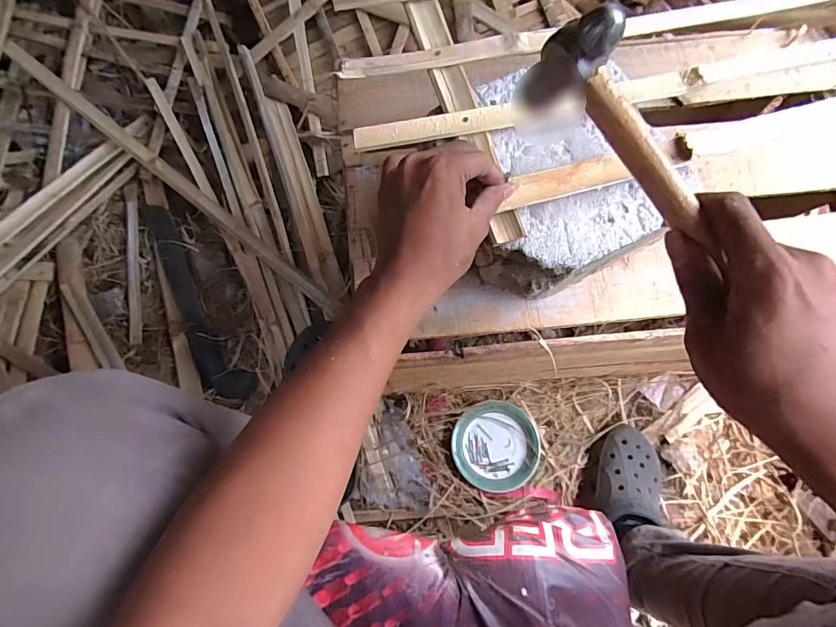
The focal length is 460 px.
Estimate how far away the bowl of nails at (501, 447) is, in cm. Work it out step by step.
Edge pixels: (495, 400), (495, 494)
Actual span ≈ 14.8 cm
Span in the image = 494 - 400 = 94 px
Distance = focal length × actual span / span in the image = 460 × 14.8 / 94 = 72.4 cm
